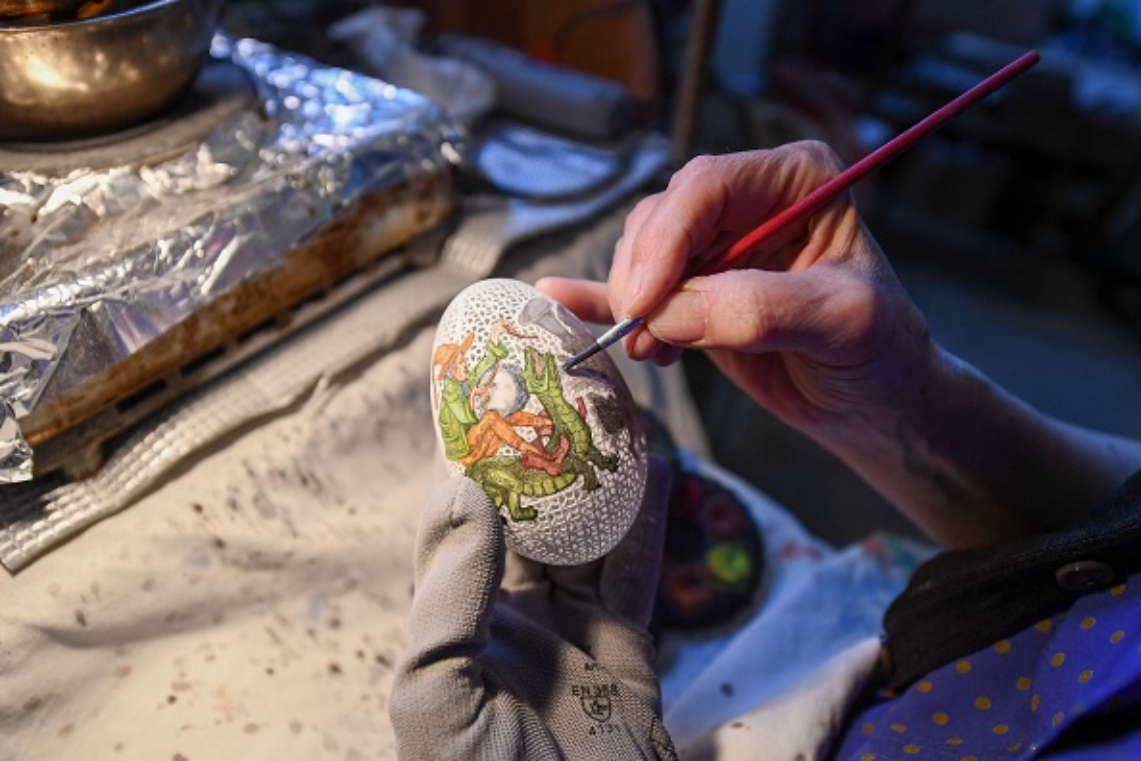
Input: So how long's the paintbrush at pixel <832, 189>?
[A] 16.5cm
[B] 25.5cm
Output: [A] 16.5cm
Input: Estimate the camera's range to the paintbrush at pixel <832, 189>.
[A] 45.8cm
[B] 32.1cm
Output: [B] 32.1cm
